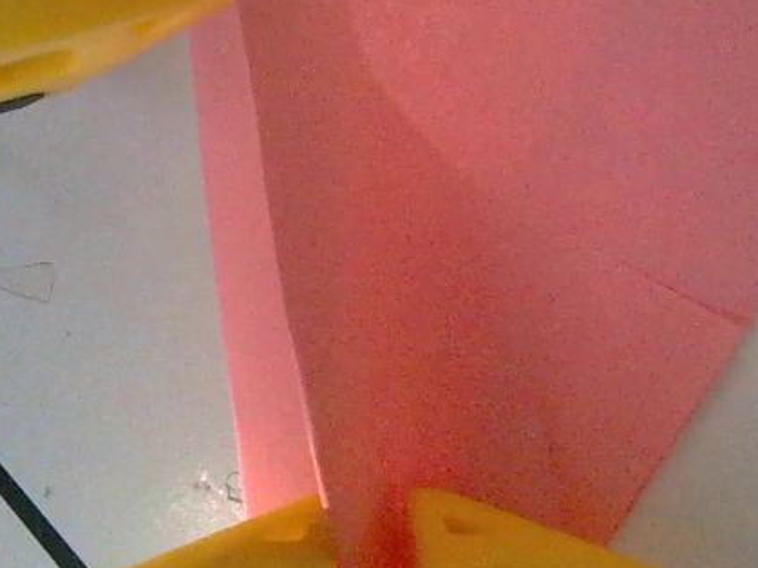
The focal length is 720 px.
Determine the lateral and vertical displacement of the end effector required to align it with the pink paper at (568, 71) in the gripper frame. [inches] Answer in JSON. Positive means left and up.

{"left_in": -1.0, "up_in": 2.1}

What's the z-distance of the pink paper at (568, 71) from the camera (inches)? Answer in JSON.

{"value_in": 3.8}

